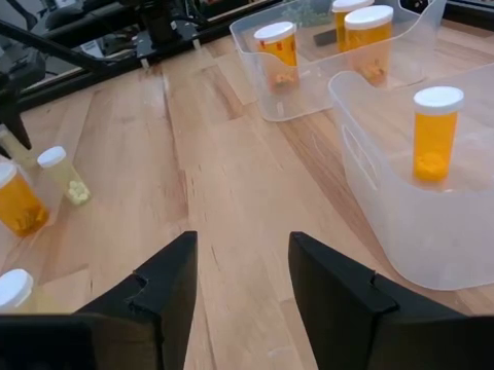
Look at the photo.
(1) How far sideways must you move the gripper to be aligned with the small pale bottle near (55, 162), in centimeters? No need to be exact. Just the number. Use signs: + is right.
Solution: -17
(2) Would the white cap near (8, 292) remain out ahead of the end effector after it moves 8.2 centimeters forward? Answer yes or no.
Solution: no
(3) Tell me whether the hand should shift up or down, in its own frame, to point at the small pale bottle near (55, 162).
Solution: down
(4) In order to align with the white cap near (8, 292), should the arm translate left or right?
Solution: left
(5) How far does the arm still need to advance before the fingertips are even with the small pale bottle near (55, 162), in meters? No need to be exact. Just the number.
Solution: 0.21
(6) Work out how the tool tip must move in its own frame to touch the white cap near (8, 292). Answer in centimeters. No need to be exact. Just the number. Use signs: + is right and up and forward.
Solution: (-13, -7, 6)
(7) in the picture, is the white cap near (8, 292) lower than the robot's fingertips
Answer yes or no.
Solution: yes
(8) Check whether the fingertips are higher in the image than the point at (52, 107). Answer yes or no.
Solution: no
